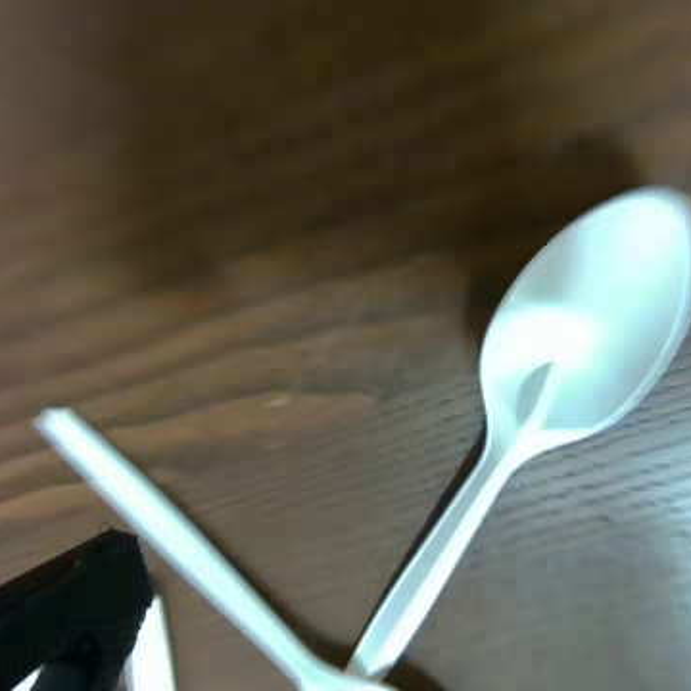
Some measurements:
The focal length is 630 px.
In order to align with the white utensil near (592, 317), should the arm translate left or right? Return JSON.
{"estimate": "right"}

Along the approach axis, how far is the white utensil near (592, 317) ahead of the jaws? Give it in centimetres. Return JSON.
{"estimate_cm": 5.4}

